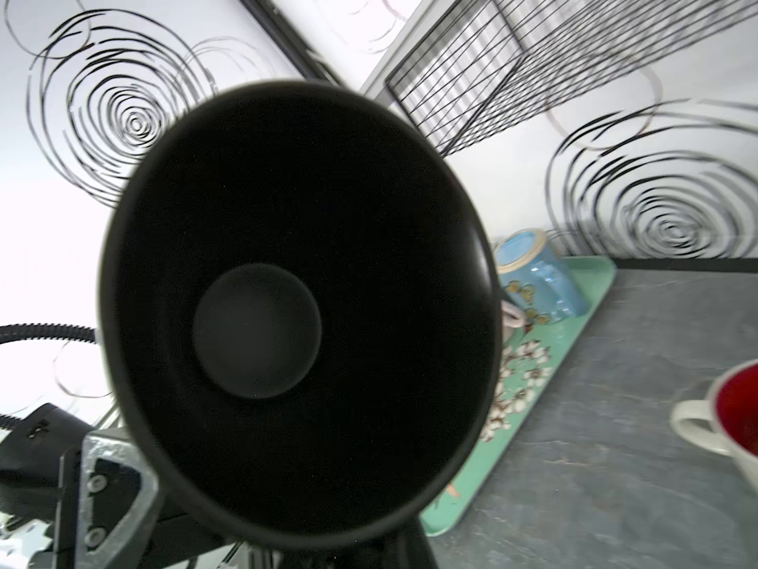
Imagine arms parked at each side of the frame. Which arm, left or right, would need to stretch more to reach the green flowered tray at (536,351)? left
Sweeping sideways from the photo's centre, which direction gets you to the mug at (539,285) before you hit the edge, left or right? right
